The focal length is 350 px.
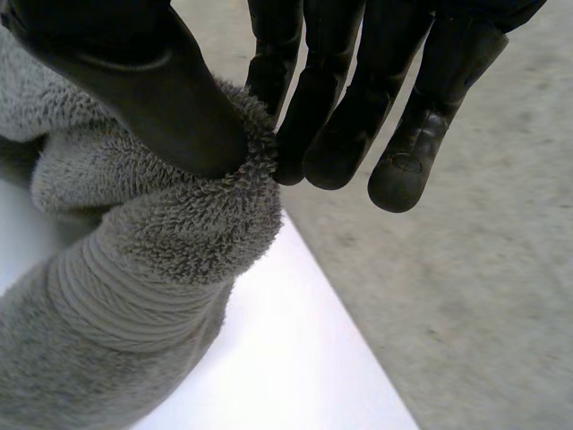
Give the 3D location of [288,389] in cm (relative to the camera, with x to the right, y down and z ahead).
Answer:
(0.7, 24.0, 47.7)

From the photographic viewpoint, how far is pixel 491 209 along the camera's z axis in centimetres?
53.4

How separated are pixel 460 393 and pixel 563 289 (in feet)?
0.733

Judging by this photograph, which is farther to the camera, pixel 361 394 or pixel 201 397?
pixel 361 394

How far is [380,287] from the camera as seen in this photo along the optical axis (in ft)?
2.009

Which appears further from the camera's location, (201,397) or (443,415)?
(443,415)

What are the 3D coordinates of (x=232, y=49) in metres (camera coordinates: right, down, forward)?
(-0.106, -0.336, 0.728)

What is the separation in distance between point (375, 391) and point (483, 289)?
0.237m

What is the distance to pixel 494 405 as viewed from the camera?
0.540m

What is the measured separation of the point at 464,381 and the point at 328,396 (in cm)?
22.9

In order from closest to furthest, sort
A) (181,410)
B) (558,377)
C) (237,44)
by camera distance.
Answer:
1. (181,410)
2. (558,377)
3. (237,44)

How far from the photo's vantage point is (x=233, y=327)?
0.469m

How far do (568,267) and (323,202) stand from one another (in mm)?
378

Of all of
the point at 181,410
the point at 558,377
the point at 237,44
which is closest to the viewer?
the point at 181,410

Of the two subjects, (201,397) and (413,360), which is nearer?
(201,397)

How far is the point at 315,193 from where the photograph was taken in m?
0.659

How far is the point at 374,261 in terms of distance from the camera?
0.615 m

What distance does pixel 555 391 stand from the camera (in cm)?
50.6

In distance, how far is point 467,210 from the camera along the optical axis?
0.549 metres

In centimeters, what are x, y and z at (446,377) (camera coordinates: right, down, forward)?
(26.5, 26.9, 56.9)

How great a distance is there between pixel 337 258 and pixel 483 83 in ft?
1.201

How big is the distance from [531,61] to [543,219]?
0.748 ft

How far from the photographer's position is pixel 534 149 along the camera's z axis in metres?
0.507
